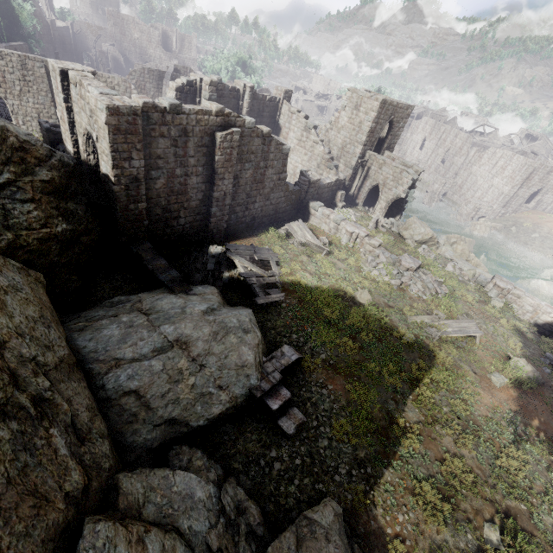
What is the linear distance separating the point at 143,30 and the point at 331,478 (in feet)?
311

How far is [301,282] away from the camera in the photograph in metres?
16.0

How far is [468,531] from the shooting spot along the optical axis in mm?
7926

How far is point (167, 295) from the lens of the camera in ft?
37.5

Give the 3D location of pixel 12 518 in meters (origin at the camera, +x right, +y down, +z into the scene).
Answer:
(-3.74, 3.44, 3.92)

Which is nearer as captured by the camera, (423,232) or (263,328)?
(263,328)

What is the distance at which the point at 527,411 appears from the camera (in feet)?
38.7

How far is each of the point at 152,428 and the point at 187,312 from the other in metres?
3.87

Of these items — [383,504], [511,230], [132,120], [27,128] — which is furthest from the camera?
[511,230]

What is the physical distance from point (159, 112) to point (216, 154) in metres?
3.30

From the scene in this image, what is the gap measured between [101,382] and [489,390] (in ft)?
50.2

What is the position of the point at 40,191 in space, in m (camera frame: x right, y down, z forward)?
(-7.98, -2.87, 9.34)

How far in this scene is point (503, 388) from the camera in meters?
12.6

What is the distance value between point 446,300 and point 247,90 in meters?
22.6

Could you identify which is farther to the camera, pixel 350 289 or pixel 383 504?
pixel 350 289

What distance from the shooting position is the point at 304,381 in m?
10.8

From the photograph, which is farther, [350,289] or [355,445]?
[350,289]

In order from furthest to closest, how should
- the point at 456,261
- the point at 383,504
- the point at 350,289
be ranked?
the point at 456,261, the point at 350,289, the point at 383,504

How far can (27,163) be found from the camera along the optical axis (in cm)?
915

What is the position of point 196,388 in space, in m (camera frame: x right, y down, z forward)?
(-2.51, 3.51, 8.68)

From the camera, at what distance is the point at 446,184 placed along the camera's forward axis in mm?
48719

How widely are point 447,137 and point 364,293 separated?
52.6 metres

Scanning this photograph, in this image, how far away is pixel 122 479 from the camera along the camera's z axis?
6.09m
